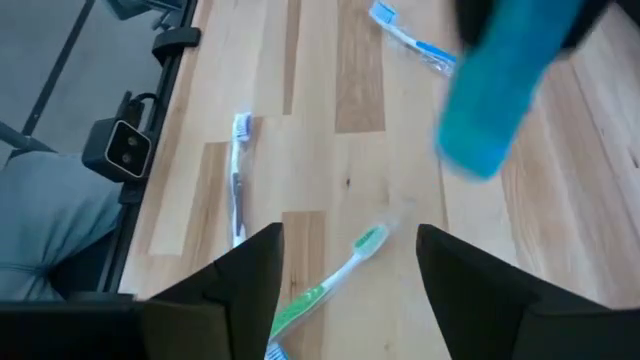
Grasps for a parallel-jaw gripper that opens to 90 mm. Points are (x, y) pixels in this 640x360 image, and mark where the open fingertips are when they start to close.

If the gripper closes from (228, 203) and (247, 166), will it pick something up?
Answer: No

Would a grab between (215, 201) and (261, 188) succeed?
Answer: Yes

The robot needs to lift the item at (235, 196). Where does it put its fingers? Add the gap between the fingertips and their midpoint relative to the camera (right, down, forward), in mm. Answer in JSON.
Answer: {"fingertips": [[221, 169], [252, 162]], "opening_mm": 31, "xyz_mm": [-79, -15, 301]}

